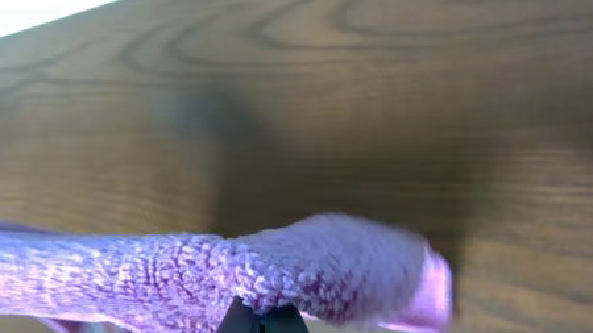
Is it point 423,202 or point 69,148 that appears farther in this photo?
point 69,148

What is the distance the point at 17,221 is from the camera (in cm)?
51.3

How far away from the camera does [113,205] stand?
1.459ft

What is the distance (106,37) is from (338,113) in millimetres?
383

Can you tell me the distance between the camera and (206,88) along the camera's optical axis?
443 mm

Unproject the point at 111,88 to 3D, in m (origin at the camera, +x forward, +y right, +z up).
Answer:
(0.519, -0.234, 0.098)

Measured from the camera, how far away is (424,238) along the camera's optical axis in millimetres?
298

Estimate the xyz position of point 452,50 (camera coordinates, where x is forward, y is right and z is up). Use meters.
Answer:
(0.338, 0.118, 0.089)

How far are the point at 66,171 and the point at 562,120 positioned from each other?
0.502 meters

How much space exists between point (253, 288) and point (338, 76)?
1.028ft

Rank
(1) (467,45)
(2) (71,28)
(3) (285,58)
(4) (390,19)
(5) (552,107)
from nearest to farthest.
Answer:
1. (5) (552,107)
2. (1) (467,45)
3. (4) (390,19)
4. (3) (285,58)
5. (2) (71,28)

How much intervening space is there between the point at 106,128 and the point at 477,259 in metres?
0.420

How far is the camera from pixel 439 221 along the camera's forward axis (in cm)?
29.8

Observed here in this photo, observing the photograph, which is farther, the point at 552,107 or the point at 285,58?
the point at 285,58

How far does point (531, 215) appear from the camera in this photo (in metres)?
0.276

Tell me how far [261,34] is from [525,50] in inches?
9.29

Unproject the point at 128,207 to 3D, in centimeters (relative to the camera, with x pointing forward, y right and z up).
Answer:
(43.3, -17.6, -4.3)

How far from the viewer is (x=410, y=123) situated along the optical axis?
332 millimetres

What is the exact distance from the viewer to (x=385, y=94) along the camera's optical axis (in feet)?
1.146

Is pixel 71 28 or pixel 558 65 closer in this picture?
pixel 558 65

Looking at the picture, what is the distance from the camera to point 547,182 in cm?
27.9

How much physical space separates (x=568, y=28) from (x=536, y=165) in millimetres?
101

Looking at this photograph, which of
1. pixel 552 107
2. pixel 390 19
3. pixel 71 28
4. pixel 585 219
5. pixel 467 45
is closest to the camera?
pixel 585 219
